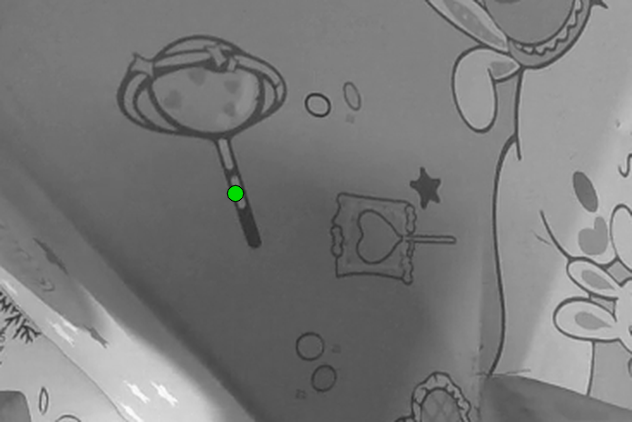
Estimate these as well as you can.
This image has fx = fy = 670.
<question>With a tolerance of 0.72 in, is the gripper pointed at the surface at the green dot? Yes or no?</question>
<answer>No.</answer>
